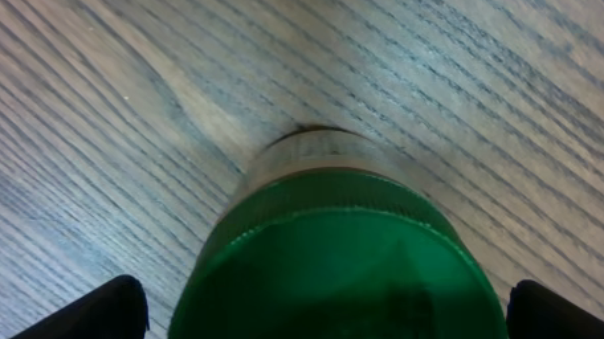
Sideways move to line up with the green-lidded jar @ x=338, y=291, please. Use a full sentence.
In the left-right direction, the green-lidded jar @ x=338, y=291 is displaced from the claw by 0.2 cm to the right.
